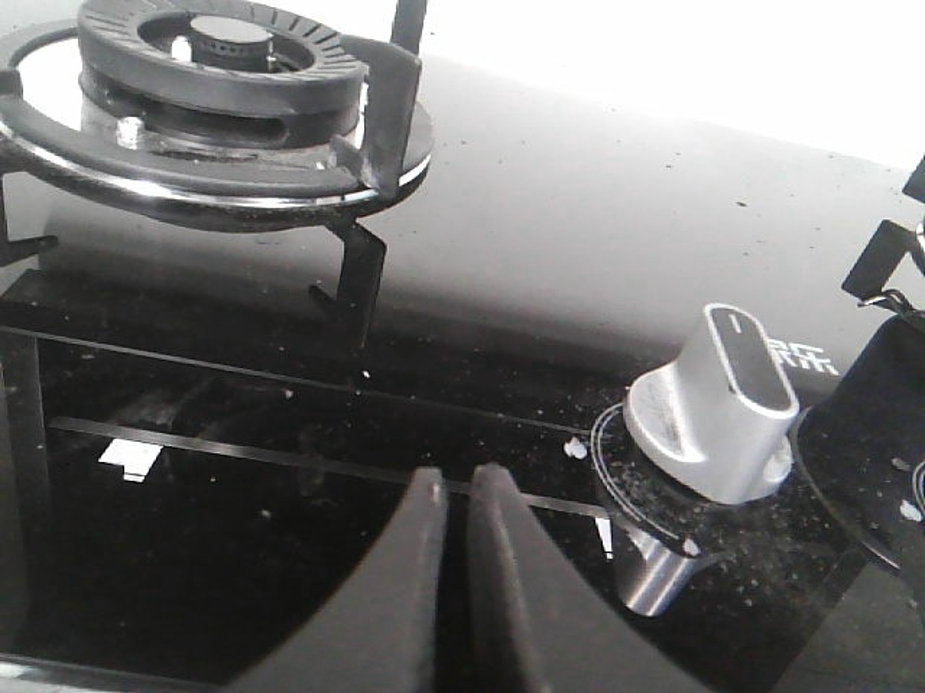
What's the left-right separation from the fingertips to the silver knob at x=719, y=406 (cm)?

right: 6.0 cm

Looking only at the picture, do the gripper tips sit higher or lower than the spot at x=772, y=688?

higher

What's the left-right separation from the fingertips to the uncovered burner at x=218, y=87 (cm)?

left: 8.5 cm

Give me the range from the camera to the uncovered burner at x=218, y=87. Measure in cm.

25.8 cm

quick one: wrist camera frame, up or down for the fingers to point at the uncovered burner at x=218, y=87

up

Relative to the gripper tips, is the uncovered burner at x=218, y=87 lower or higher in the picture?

higher

